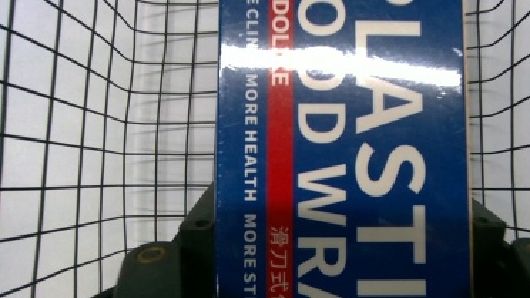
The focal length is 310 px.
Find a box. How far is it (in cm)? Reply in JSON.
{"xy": [342, 221], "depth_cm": 5.6}
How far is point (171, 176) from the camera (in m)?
0.133
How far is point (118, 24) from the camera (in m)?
0.141
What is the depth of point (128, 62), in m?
0.140
